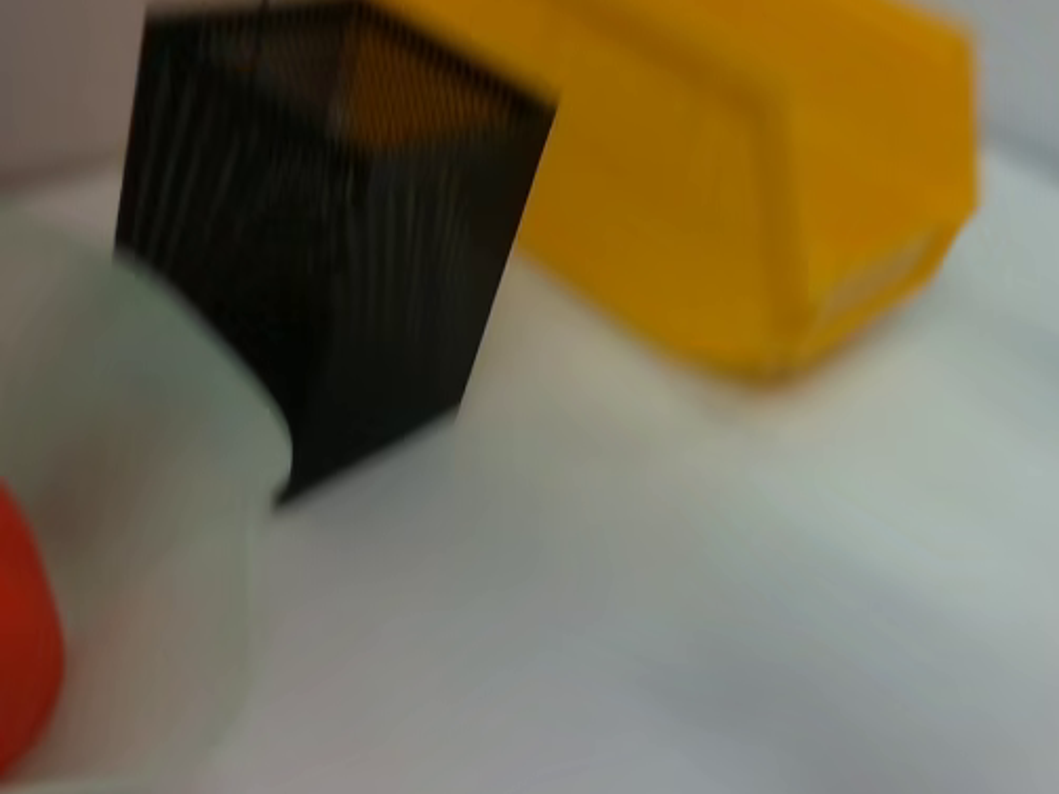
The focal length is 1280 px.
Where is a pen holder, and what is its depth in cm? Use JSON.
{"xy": [329, 169], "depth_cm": 27.4}
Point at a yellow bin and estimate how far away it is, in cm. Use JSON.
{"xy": [761, 169], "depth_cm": 38.9}
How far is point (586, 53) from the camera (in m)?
0.414
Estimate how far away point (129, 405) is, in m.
0.277
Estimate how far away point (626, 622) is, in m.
0.321
